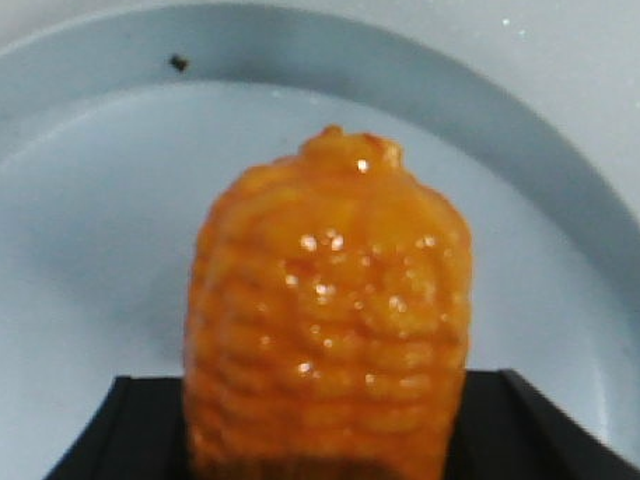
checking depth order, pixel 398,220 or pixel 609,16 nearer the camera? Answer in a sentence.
In this photo, of pixel 398,220 and pixel 609,16, the one closer to the camera is pixel 398,220.
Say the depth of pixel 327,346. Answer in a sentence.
From the viewpoint of this photo, pixel 327,346 is 8.7 cm away.
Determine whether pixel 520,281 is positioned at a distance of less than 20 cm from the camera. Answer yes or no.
yes
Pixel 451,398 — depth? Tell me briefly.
From the lens, pixel 451,398 is about 9.7 cm away.
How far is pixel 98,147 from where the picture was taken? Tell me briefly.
The z-distance from the camera to pixel 98,147 is 14.1 cm.
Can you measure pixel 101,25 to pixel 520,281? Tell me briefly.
Pixel 101,25 and pixel 520,281 sit about 9.9 cm from each other.
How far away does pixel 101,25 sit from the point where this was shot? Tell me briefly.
Pixel 101,25 is at a depth of 13.5 cm.
